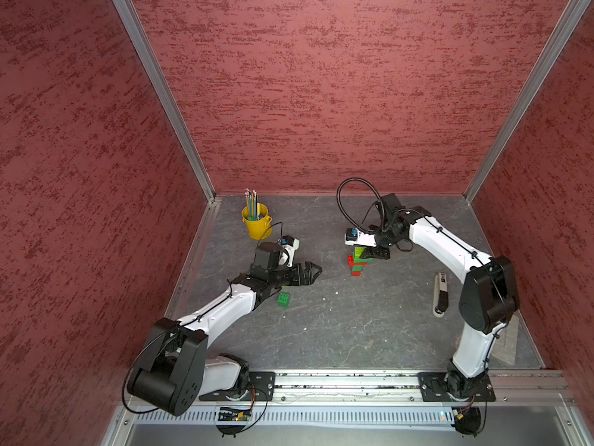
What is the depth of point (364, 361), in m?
0.803
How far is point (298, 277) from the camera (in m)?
0.765
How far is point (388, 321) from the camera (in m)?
0.879
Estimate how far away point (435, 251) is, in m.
0.592
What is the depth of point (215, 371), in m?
0.550
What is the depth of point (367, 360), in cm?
80.7
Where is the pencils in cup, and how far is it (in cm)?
(252, 204), 100.8 cm
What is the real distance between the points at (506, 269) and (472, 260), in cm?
5.8
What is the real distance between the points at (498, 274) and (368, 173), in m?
0.721
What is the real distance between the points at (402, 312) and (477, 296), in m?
0.446
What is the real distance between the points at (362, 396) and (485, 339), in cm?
38.6
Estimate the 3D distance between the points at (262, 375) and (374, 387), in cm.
32.1
